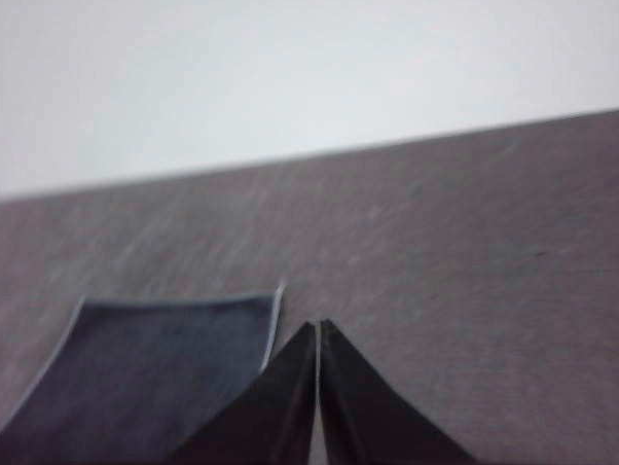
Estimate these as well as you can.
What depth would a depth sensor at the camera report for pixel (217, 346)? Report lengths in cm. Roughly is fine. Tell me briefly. Maybe 46cm.
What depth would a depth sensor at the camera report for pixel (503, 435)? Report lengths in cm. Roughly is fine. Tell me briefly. Maybe 32cm.
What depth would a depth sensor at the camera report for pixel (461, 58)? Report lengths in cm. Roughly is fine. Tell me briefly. Maybe 63cm.
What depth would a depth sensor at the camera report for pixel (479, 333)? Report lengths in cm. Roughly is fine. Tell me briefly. Maybe 40cm.
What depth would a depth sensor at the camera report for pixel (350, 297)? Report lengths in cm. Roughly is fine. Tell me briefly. Maybe 47cm.
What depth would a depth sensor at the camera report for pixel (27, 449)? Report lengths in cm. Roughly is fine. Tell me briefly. Maybe 42cm.
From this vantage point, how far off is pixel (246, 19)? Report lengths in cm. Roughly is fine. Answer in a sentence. The depth is 66cm.
